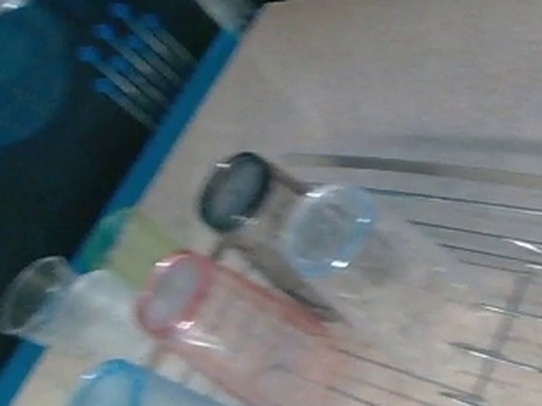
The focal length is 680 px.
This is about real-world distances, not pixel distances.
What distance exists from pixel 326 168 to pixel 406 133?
0.09m

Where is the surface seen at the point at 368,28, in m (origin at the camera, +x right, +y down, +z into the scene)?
(0.114, -0.202, 0.783)

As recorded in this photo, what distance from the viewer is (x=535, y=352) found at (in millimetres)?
443

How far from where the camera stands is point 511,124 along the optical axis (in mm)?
567

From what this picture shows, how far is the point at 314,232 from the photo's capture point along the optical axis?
0.40 m

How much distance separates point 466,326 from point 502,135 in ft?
0.59

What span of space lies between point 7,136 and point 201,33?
0.30m

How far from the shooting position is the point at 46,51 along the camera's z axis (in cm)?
86.4

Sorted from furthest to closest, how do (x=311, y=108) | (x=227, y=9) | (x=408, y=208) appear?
1. (x=227, y=9)
2. (x=311, y=108)
3. (x=408, y=208)

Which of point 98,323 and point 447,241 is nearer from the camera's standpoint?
point 447,241

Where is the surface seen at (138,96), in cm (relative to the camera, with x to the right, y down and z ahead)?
(-17.2, -14.2, 95.0)

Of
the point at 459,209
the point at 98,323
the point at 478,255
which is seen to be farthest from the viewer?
the point at 98,323

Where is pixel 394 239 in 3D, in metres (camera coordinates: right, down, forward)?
(0.076, 0.022, 0.412)

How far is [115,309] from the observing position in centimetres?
70.3

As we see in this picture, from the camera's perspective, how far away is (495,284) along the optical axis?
492 mm

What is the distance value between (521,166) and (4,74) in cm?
60.0

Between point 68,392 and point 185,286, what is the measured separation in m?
0.37

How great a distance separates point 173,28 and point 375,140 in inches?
16.74

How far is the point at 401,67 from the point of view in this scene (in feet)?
2.32

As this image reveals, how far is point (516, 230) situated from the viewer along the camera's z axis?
50.5cm

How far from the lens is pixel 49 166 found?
88.2 cm

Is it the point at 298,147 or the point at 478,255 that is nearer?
the point at 478,255

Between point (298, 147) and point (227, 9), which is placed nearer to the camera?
point (298, 147)
